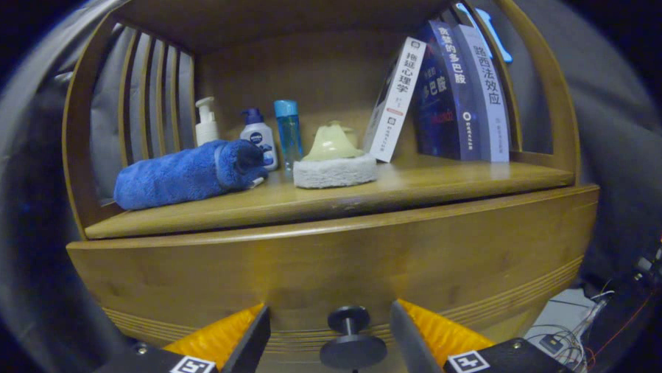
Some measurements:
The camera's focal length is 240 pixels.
Question: Camera distance of the counter @ x=442, y=188 in cm?
Answer: Roughly 15.4 cm.

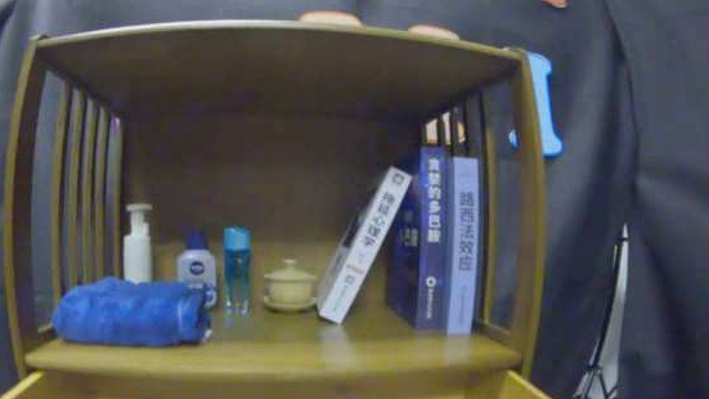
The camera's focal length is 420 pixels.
Question: Camera distance of the slatted bamboo-coloured cabinet @ x=274, y=50 in cm?
Answer: Roughly 44.9 cm.

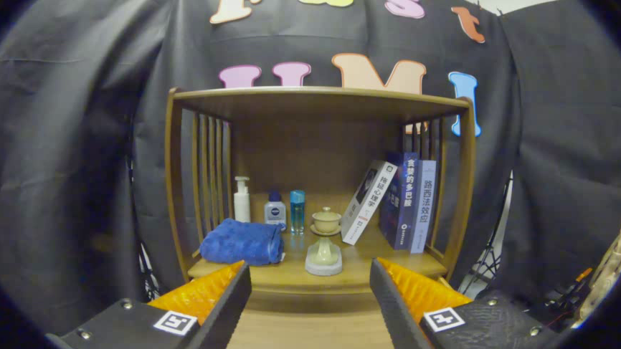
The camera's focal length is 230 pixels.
Question: Camera distance of the wooden cabinet @ x=318, y=101 in cm?
Answer: Roughly 41.6 cm.

